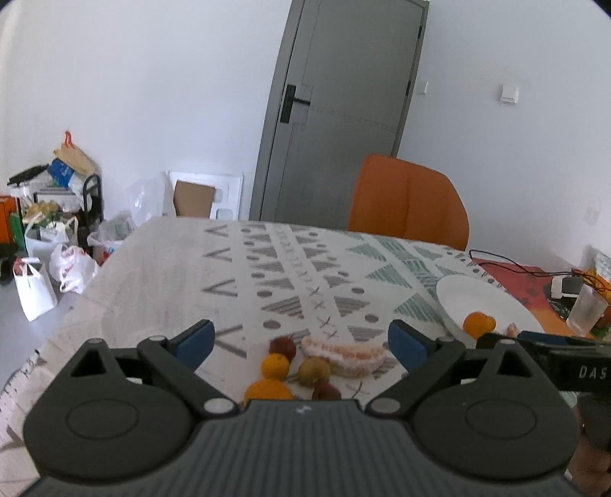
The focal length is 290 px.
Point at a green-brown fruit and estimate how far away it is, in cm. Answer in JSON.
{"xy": [315, 370], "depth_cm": 22.9}
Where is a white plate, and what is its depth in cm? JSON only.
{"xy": [463, 296], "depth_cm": 39.9}
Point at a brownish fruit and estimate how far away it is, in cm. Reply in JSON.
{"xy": [283, 346], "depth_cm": 25.1}
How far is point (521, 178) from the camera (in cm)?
86.1
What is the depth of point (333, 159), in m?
1.71
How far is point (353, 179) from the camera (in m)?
1.80
